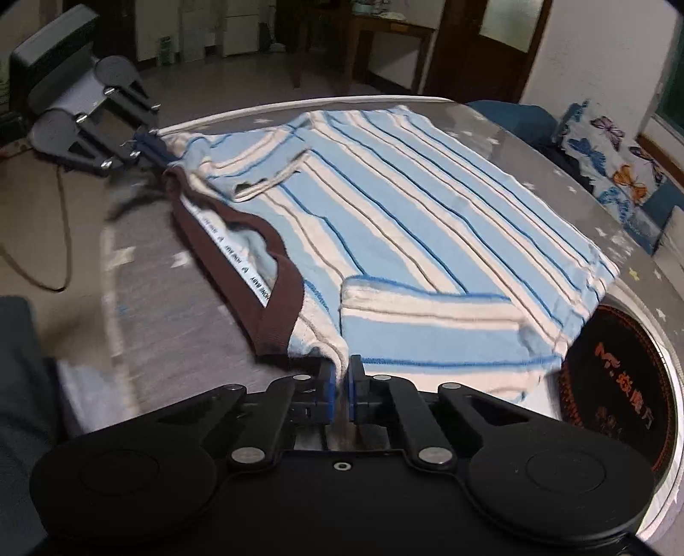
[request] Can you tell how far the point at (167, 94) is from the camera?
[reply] 230.7 cm
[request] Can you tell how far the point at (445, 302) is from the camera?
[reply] 22.1 cm
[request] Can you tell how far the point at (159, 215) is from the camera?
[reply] 25.5 cm
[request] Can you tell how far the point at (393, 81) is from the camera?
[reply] 247.2 cm
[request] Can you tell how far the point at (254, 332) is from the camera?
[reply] 18.7 cm
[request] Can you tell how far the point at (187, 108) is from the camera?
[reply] 205.0 cm
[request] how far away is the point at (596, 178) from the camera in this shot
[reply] 117.2 cm
